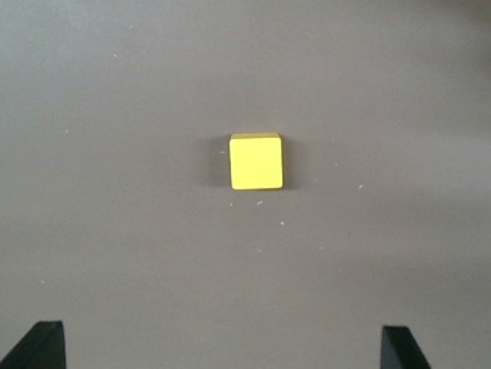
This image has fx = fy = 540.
Would the hand remain short of the block located at (256, 162) following a 20 cm forward move along its axis? Write 1 for yes and 0 for no. 1
